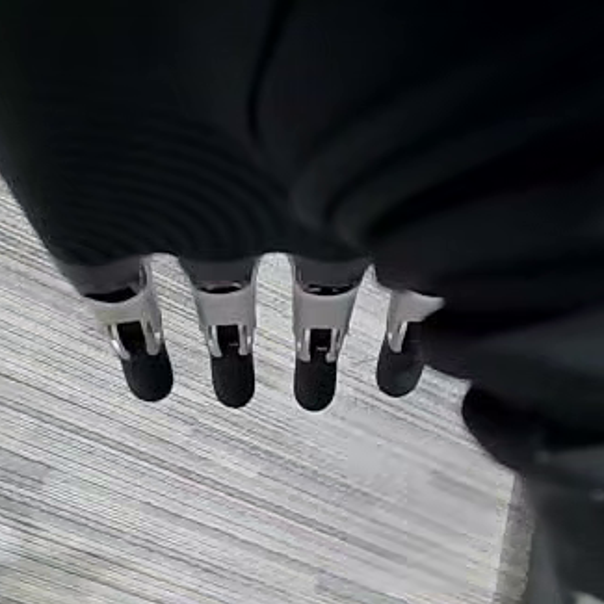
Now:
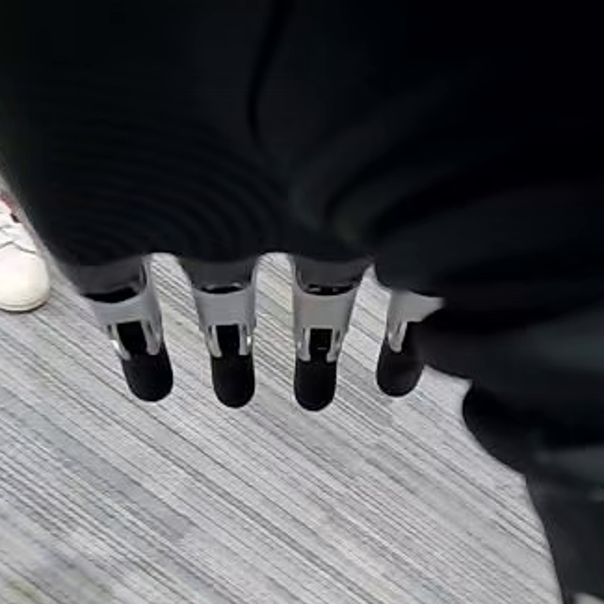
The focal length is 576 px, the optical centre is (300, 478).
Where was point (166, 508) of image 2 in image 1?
[16, 457]
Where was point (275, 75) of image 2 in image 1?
on the gripper
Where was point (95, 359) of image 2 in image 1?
out of view
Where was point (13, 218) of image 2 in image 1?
out of view
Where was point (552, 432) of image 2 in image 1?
on the gripper
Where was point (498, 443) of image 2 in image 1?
on the gripper
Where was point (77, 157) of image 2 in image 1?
on the gripper
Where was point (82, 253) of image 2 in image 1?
on the gripper
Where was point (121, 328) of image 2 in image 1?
on the gripper
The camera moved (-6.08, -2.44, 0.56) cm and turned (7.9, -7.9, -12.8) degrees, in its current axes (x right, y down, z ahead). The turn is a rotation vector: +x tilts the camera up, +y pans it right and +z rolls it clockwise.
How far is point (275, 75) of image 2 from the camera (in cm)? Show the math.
In image 1: it moves with the camera, so can't triangulate
Depth ≈ 5.3 cm
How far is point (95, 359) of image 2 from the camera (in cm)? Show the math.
In image 1: out of view, so can't triangulate
Depth ≈ 65.8 cm
